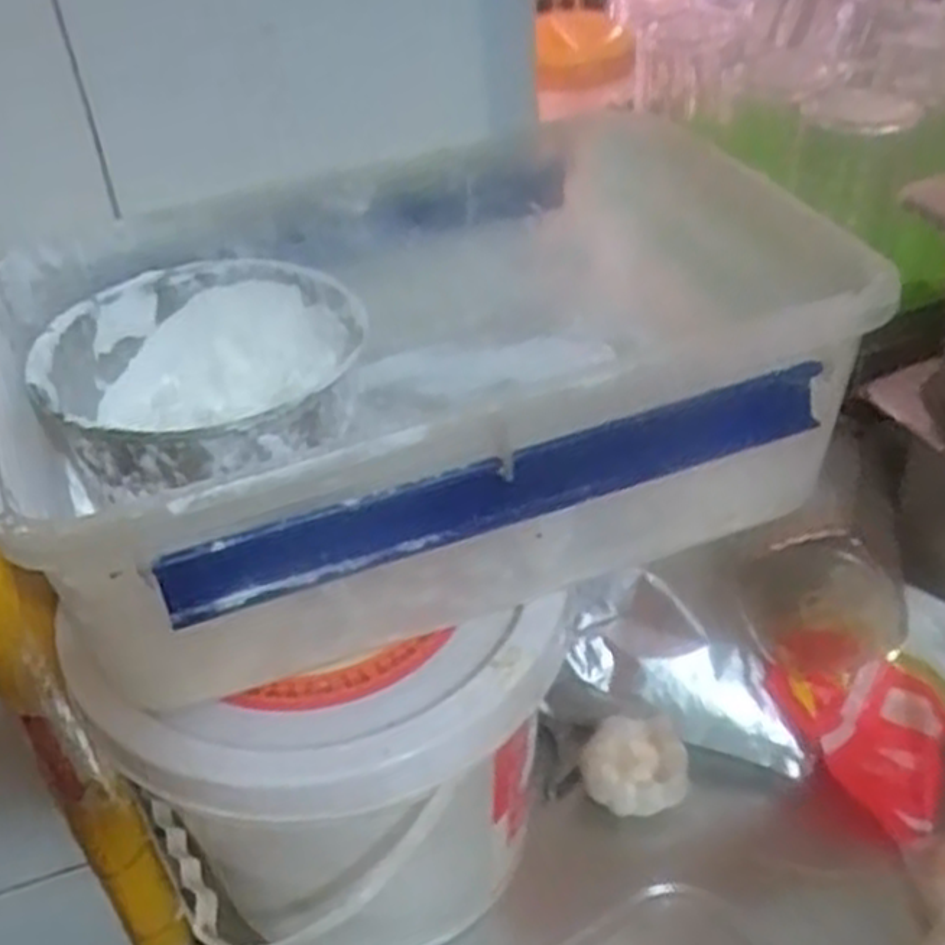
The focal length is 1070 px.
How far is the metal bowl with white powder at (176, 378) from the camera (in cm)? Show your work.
Edge pixels: (30, 397), (367, 331)
True size: about 16.3 cm
Apparent size = sqrt((367 - 30)^2 + (397 - 331)^2) = 343 px
Depth = focal length * true size / apparent size = 1070 * 16.3 / 343 = 50.8 cm
